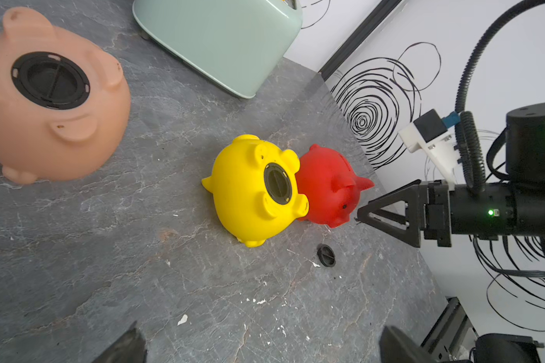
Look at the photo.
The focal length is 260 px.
(1) Say whether the mint-green toaster is less than 920 mm from the pincer tips. True or false?
Solution: true
(2) Is the red piggy bank located at the right of the gripper, in this picture? True or false?
Solution: true
(3) Along the gripper's pointing direction, would the red piggy bank lie beyond a 500 mm advance? True or false?
Solution: false
